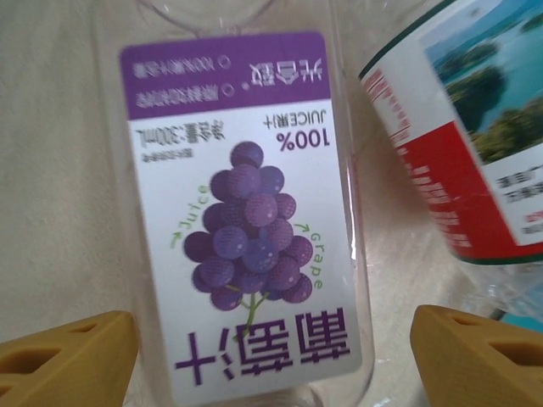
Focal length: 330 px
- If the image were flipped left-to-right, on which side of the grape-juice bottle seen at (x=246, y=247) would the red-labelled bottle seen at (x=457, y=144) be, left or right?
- Left
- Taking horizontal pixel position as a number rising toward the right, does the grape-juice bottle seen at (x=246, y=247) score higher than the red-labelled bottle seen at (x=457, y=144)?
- No
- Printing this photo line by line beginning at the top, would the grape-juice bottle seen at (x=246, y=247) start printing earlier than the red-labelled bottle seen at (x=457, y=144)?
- No
